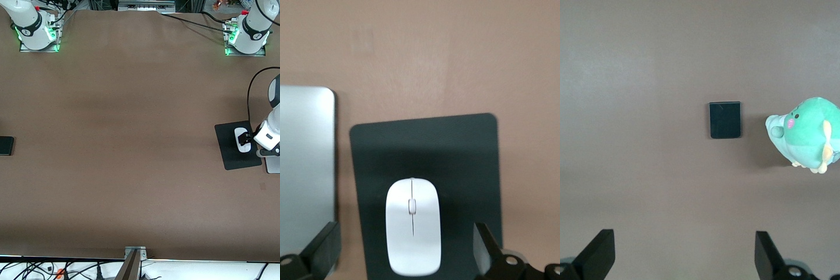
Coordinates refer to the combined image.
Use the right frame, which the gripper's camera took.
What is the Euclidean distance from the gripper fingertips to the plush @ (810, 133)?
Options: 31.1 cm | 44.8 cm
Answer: 31.1 cm
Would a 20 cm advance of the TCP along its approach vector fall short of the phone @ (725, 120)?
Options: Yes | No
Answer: Yes
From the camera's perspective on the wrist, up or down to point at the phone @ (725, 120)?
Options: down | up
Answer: up
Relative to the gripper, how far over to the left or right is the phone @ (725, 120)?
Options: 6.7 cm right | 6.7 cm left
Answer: 6.7 cm right
